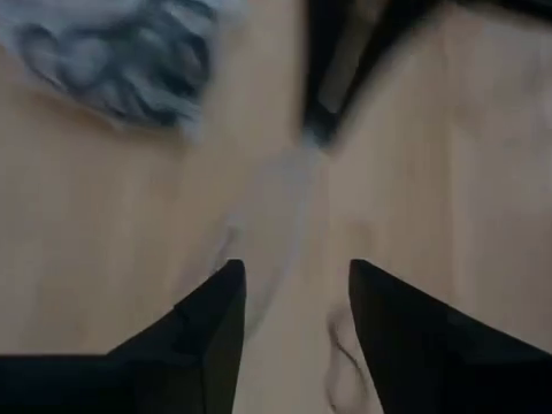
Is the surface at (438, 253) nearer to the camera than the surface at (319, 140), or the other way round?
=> The surface at (319, 140).
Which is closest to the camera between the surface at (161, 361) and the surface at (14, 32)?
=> The surface at (161, 361).
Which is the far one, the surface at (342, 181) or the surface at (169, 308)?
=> The surface at (342, 181).
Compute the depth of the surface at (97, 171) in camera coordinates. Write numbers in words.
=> Twenty-eight centimetres.
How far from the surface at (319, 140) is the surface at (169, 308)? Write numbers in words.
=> Nineteen centimetres.
